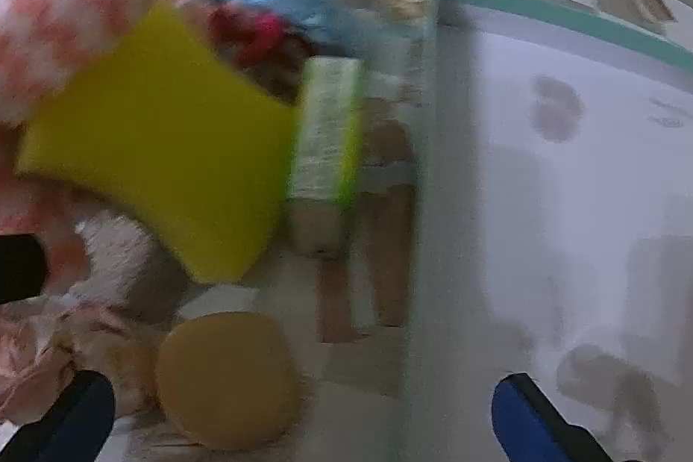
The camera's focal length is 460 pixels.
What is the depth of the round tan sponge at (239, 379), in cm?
16.0
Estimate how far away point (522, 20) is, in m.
0.208
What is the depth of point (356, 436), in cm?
15.2
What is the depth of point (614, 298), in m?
0.161
